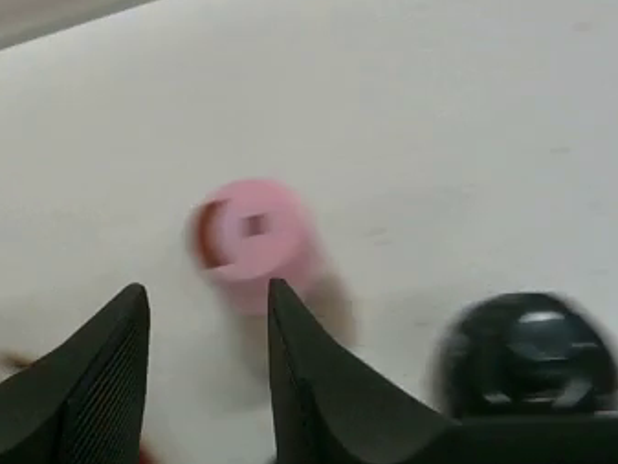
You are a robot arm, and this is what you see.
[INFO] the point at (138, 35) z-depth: 51 centimetres.
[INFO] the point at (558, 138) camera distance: 41 centimetres.
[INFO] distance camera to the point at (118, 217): 44 centimetres.
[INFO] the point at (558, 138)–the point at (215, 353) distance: 22 centimetres.
